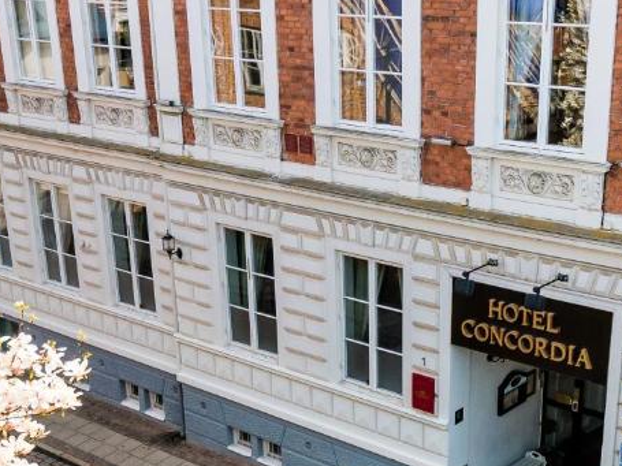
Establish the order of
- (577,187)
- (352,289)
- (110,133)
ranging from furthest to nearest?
1. (110,133)
2. (352,289)
3. (577,187)

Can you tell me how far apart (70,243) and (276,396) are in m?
5.82

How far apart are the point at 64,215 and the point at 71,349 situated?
109 inches

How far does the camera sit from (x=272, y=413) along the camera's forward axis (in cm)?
1602

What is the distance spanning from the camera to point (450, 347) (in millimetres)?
13367

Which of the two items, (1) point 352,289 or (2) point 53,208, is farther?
(2) point 53,208

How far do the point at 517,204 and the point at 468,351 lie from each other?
2.45m

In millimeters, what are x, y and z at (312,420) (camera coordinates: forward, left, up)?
(15440, -19, -2996)

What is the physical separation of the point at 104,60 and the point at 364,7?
5.81 m

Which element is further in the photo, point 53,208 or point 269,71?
point 53,208

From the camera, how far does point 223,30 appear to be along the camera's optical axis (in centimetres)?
1532

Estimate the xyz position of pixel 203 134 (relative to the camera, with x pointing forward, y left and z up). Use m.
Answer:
(15.84, 1.68, 1.52)

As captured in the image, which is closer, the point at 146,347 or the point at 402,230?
the point at 402,230

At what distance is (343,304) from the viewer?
14.7 metres

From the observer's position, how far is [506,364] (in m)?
14.3

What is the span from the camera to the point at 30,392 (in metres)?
8.13

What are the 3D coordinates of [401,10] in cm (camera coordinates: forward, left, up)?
(1298, -118, 285)

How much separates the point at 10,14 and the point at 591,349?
12437mm

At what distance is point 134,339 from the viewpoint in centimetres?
1849

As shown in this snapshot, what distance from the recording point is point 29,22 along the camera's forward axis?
1850cm

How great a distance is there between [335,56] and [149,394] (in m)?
8.08

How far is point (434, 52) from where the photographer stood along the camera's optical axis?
12.7 meters

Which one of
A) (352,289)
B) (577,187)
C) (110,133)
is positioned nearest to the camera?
(577,187)
